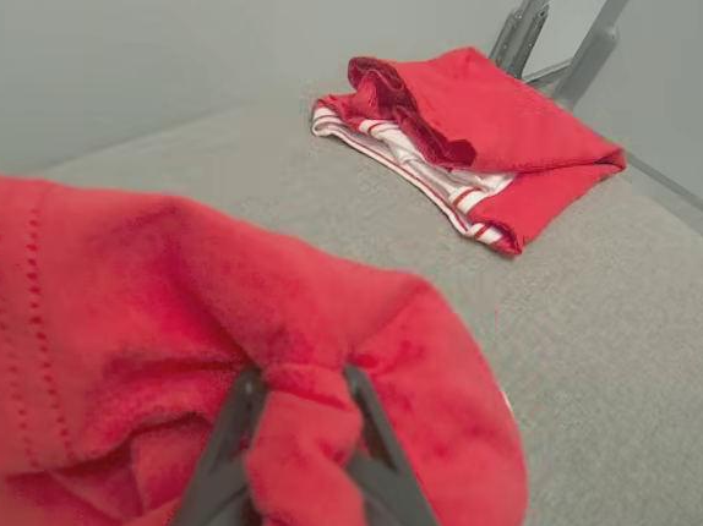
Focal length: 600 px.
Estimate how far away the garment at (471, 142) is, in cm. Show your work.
Real size ≈ 18.4 cm
Edge pixels: (352, 61), (565, 207)
Size in the image = √((565 − 352)² + (207 − 61)²) = 258 px
Depth = focal length × real size / size in the image = 600 × 18.4 / 258 = 42.8 cm
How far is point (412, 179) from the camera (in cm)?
40.0
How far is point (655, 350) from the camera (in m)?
0.352
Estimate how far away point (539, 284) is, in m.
0.362
